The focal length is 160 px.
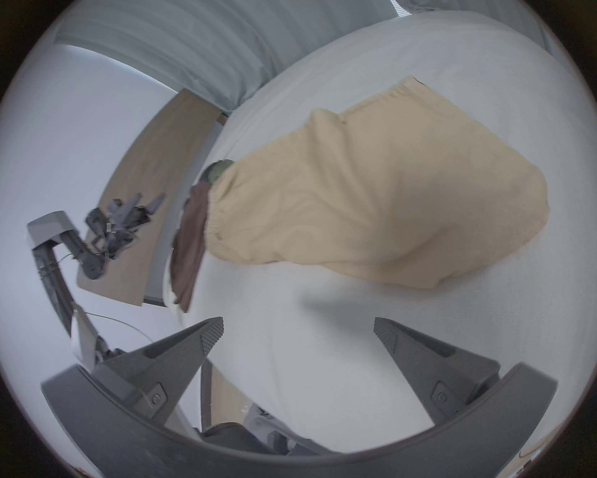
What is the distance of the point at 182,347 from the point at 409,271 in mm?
159

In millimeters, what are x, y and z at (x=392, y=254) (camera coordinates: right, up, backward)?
(85, -13, -131)

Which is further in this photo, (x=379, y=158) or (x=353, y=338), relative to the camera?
(x=379, y=158)

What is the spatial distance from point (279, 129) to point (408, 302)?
43.3 centimetres

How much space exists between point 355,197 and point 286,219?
0.289 feet

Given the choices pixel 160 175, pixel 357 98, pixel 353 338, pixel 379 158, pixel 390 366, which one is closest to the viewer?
pixel 390 366

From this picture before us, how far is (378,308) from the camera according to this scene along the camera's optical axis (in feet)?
0.41

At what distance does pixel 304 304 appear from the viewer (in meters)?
0.17

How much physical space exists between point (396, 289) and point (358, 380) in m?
0.09

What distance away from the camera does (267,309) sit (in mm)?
205

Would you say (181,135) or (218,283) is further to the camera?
(181,135)

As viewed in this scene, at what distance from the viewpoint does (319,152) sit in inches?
7.61

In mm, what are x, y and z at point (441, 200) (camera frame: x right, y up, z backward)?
(129, 35, -112)

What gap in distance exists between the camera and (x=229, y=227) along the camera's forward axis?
0.904 ft

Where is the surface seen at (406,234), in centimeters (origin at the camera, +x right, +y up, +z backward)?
(9.7, 0.5, -12.8)

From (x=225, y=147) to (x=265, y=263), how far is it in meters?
0.70

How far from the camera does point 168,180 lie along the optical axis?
763 mm

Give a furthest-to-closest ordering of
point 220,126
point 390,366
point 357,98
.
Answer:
point 220,126, point 357,98, point 390,366

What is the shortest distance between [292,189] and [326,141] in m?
0.08

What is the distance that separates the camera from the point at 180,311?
44.6cm

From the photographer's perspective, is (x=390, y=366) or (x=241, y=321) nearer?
(x=390, y=366)

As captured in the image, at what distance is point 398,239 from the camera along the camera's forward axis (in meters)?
0.13

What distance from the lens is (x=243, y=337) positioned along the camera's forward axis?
0.709 ft
